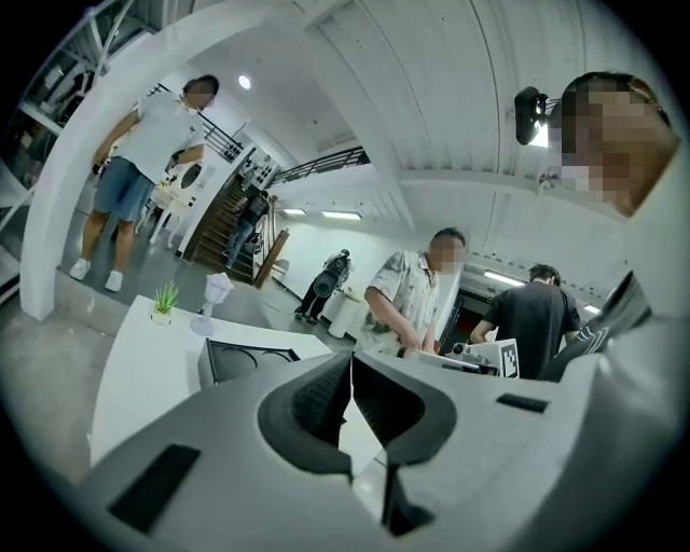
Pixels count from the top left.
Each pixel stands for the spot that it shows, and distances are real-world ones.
Q1. what is distance between pixel 404,223 and pixel 335,317
Roughly is fine.
A1. 7 ft

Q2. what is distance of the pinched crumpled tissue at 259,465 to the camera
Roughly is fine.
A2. pinched crumpled tissue not found

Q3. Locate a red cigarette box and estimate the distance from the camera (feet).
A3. red cigarette box not visible

Q4. Give a pixel on any box, and its distance along the optical axis in feet.
A4. 245,362, 1 ft

